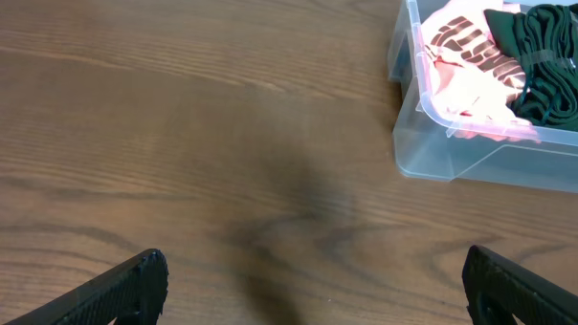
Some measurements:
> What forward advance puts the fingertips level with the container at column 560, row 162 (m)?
0.230 m
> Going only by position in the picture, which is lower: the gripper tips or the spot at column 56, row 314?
the spot at column 56, row 314
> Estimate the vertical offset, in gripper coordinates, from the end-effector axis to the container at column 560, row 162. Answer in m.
0.085 m down
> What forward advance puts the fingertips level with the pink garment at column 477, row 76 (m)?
0.243 m
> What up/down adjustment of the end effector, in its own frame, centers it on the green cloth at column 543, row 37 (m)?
0.039 m up
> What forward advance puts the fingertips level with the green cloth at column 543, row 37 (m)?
0.276 m
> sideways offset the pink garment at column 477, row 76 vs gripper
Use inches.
6.7 in right
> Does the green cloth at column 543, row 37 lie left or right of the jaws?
right
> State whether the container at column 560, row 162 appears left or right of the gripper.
right
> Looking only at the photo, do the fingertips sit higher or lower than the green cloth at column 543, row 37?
lower
